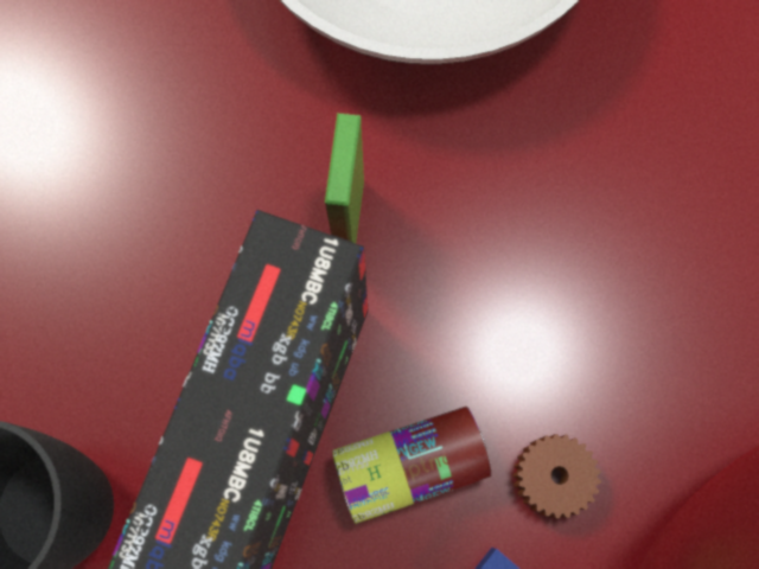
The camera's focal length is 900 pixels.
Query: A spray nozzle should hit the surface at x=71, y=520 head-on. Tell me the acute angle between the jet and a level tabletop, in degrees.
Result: Roughly 1 degree.
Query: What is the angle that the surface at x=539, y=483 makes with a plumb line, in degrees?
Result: Roughly 90 degrees.
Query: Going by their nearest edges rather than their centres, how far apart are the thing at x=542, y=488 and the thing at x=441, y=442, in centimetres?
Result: Roughly 0.9 cm.
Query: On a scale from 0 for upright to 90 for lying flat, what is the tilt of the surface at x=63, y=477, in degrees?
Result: Roughly 0 degrees.
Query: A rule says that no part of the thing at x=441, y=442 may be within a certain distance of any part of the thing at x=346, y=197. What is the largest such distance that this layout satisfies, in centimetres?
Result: Roughly 6.8 cm.
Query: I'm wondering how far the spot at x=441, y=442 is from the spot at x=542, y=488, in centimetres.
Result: Roughly 4.0 cm.
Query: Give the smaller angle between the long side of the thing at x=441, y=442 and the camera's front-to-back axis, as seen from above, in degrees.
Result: Roughly 72 degrees.
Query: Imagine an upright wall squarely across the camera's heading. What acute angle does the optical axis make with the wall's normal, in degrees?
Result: Roughly 76 degrees.
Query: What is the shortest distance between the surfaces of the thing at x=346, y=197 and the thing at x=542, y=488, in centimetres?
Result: Roughly 9.5 cm.
